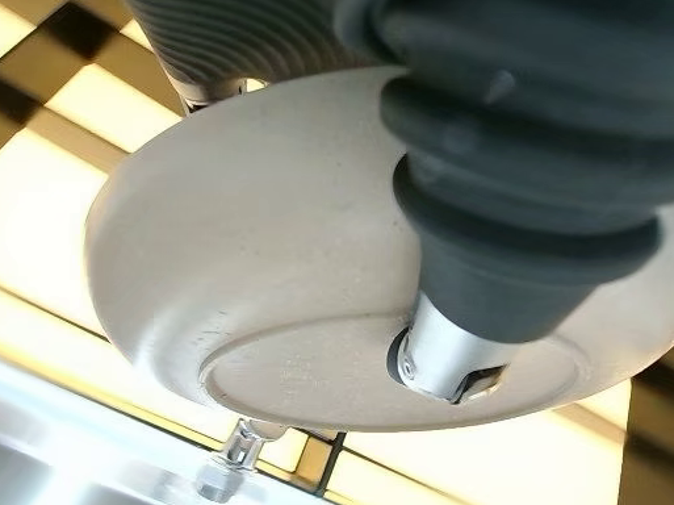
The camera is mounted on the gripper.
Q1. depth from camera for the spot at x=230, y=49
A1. It's 8.7 centimeters away.

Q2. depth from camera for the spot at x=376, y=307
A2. It's 11.3 centimeters away.

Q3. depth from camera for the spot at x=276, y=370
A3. It's 14.2 centimeters away.

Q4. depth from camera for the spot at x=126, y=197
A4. It's 10.0 centimeters away.

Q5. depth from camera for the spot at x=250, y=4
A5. It's 7.5 centimeters away.

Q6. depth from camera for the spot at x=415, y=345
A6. It's 10.6 centimeters away.

